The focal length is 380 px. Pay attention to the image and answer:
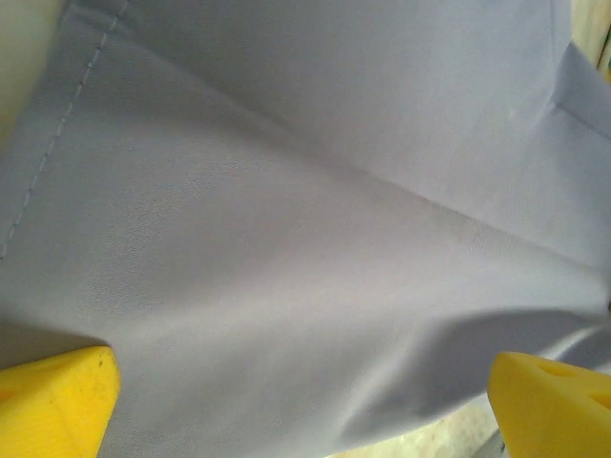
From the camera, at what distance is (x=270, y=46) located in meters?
0.10

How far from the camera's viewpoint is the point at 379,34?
0.13m

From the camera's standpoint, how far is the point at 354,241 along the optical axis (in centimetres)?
15.1

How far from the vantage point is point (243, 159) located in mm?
107

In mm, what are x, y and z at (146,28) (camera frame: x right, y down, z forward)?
(-33, -44, 80)

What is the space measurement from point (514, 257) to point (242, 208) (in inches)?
7.78

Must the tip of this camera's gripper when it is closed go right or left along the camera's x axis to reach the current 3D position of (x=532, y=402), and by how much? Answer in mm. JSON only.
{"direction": "right", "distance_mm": 48}

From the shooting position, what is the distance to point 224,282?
115 millimetres

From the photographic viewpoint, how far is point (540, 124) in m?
0.22

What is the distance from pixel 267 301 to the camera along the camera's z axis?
0.13 meters

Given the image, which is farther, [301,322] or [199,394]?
[301,322]

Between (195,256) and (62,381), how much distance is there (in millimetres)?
43

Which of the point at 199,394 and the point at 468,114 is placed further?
the point at 468,114

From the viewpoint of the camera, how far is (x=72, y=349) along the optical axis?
9.0 cm

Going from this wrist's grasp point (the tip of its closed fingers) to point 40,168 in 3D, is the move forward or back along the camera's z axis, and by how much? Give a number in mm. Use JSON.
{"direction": "back", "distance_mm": 19}

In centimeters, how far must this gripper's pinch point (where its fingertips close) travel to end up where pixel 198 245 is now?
4.4

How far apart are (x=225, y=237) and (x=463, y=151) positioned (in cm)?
13.1

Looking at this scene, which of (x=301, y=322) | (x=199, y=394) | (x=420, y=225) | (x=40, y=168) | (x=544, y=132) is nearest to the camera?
(x=40, y=168)

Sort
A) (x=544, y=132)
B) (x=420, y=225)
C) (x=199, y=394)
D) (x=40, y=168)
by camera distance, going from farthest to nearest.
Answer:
(x=544, y=132), (x=420, y=225), (x=199, y=394), (x=40, y=168)

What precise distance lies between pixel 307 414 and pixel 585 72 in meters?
0.27

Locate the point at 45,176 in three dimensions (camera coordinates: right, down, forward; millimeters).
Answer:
(-52, -11, 76)

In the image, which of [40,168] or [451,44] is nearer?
[40,168]

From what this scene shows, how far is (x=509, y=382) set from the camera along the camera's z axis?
8.6 centimetres

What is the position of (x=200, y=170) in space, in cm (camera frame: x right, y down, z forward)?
(-2.6, -1.6, 9.9)

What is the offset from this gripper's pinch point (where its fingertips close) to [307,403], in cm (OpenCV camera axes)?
(0.3, 3.8, 6.4)

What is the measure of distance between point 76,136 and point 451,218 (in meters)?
0.17

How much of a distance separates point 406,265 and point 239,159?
0.10m
